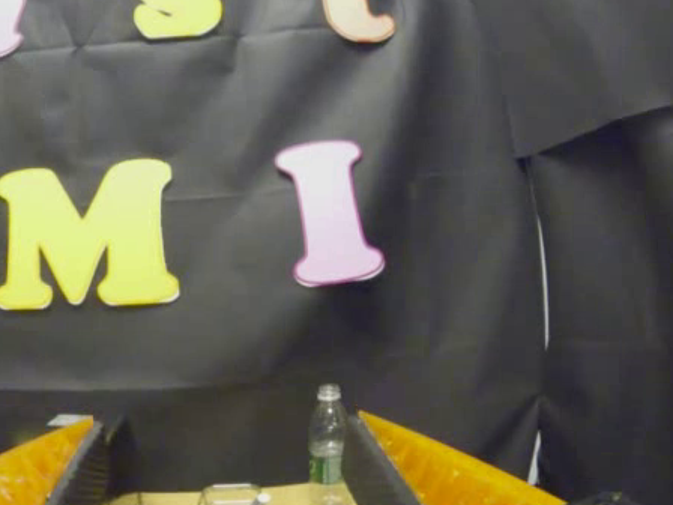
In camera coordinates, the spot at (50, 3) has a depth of 79.5 centimetres.
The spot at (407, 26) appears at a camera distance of 97.3 centimetres.
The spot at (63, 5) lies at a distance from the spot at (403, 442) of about 113.1 centimetres.
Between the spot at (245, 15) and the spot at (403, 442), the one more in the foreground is the spot at (403, 442).
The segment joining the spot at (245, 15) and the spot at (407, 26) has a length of 36.4 centimetres.
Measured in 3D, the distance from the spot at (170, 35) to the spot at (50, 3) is 31.0 centimetres.
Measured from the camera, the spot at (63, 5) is 80.5 centimetres away.
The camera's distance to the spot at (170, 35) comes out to 86.6 centimetres.
